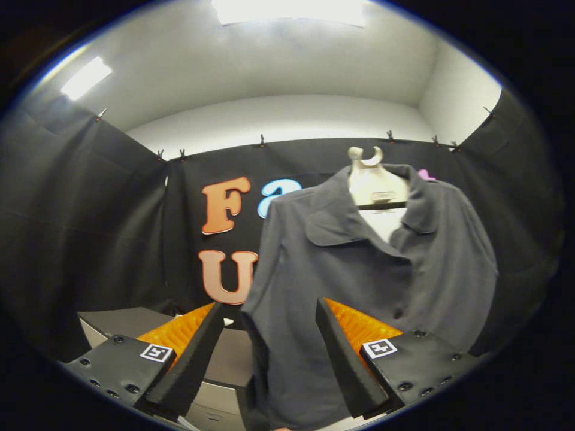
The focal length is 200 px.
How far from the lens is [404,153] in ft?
3.171

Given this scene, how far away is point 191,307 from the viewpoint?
3.096 ft

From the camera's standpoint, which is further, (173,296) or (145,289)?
(173,296)

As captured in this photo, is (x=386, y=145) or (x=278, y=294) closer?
(x=278, y=294)

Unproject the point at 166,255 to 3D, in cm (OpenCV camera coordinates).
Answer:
(-73.8, 27.6, 101.4)

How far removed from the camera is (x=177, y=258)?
1.009 meters

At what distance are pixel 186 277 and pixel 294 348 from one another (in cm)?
100.2

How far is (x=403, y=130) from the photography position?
1565 millimetres

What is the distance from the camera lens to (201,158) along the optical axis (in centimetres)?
119.4

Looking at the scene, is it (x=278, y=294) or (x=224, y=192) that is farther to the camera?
(x=224, y=192)

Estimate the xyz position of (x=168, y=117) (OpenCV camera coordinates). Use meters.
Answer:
(-1.438, -1.433, 1.815)

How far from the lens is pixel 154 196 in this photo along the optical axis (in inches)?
40.89

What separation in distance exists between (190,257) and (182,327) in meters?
1.086

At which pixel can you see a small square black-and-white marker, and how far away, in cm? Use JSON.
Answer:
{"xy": [156, 352], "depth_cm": 5.0}

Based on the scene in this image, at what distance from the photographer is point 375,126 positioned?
62.09 inches

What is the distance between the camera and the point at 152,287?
870 mm

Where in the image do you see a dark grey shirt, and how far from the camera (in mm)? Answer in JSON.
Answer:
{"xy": [360, 281], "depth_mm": 249}

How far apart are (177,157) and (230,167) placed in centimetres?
48.1

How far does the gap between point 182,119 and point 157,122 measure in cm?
45.1
